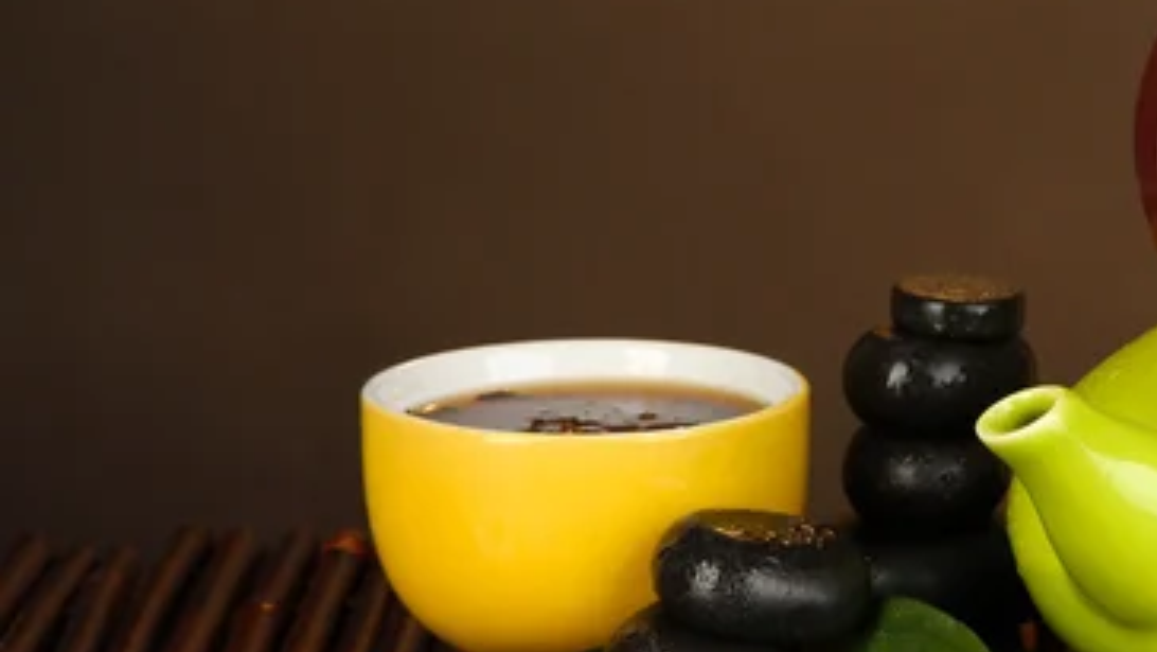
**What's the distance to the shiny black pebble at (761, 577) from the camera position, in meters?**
About 0.753 meters

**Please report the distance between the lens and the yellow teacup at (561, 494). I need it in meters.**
About 0.793 meters

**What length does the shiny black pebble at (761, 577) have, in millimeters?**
About 42 millimeters

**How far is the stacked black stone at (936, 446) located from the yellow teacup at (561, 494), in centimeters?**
About 9.0 centimeters

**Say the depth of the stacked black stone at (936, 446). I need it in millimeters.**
About 838 millimeters

